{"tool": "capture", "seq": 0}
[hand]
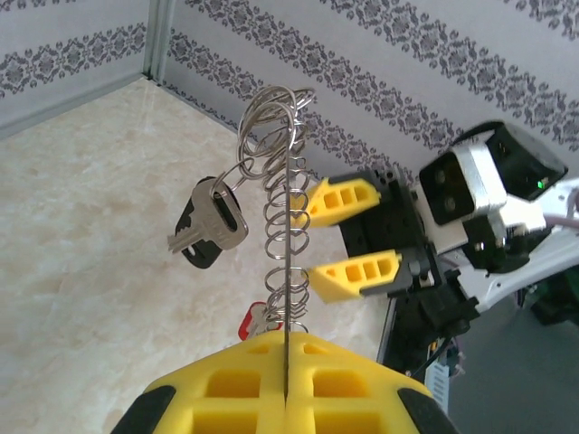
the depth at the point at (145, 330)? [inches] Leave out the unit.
18.3
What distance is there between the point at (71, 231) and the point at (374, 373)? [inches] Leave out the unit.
21.7
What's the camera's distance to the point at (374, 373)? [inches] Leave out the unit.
2.7
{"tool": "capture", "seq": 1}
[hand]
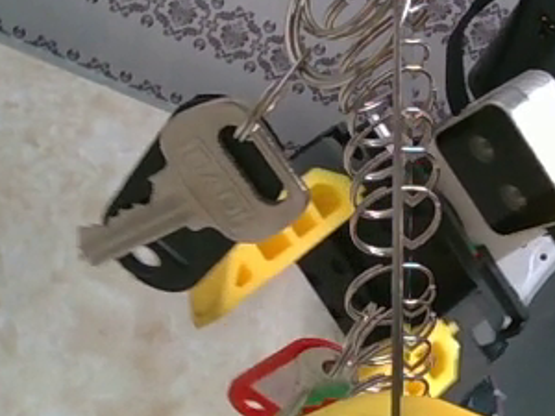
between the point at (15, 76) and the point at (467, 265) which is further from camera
point at (15, 76)
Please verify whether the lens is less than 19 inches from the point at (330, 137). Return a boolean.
true
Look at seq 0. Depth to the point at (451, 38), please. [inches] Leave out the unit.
24.4
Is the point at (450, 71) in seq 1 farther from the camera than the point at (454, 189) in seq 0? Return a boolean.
true
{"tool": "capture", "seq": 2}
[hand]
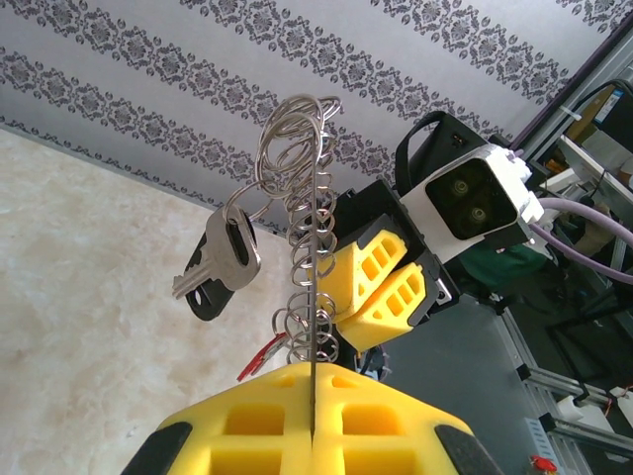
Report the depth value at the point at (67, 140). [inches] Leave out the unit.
30.1
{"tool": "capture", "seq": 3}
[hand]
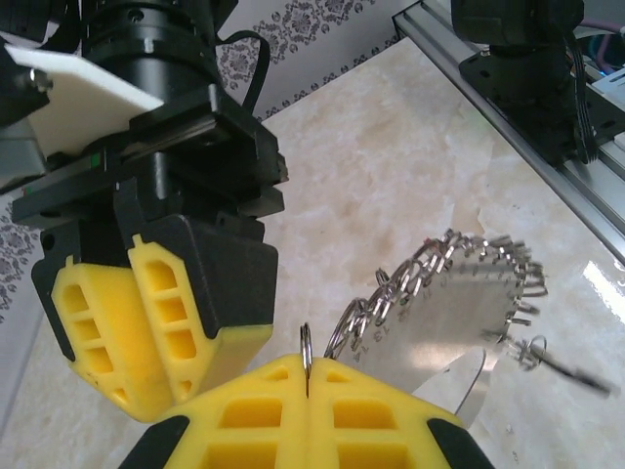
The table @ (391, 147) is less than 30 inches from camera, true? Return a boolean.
true
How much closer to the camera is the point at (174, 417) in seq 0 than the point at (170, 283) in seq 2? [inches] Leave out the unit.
21.4
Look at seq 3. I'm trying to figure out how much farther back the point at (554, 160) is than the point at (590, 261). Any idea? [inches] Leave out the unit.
2.2
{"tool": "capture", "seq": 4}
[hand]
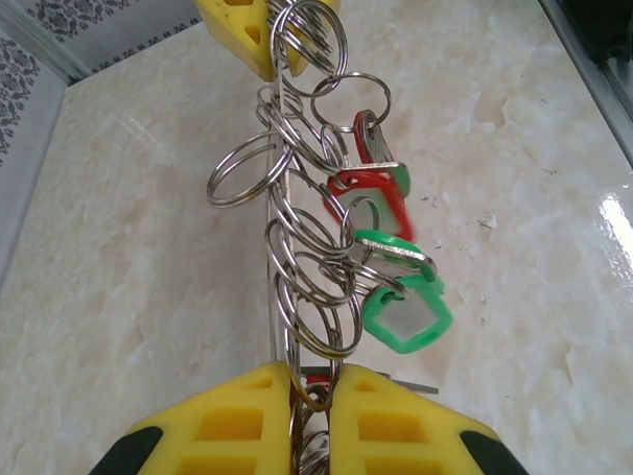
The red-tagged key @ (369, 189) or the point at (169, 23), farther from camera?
point at (169, 23)
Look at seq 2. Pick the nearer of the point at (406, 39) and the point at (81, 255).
point at (81, 255)
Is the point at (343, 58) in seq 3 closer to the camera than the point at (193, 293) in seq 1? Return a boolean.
false
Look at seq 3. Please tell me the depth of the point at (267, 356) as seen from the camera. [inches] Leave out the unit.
14.7
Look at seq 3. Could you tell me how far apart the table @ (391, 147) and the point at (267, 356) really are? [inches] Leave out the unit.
10.8
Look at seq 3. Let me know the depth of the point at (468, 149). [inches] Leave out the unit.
15.6
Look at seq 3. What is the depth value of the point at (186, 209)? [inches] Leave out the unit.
4.9
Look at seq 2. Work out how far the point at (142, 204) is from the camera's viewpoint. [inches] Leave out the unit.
27.4
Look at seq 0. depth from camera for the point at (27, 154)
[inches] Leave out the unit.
22.5
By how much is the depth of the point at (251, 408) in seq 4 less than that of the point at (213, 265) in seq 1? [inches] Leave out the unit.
5.7
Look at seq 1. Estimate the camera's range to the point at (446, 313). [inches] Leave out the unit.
9.4
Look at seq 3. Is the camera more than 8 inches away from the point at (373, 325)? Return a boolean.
false
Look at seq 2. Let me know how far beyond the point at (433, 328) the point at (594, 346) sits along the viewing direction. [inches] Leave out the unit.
83.6
